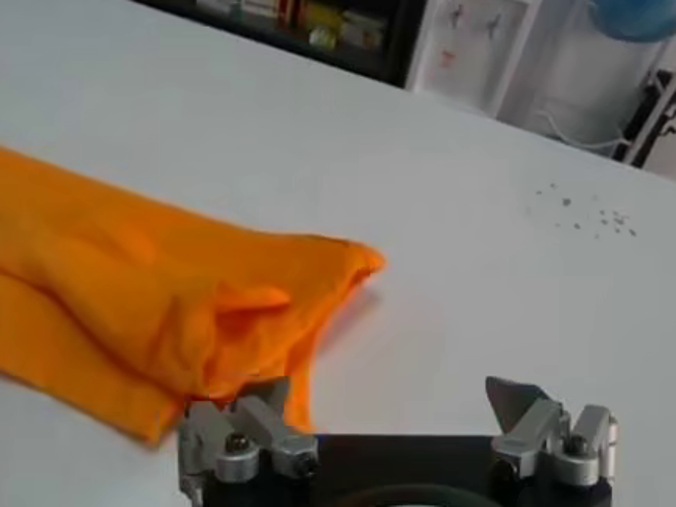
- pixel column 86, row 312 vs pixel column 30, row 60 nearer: pixel column 86, row 312
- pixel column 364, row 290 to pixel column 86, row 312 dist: 17.5cm
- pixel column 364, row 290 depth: 36.3cm
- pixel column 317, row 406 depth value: 28.5cm
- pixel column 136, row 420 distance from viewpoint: 26.0cm
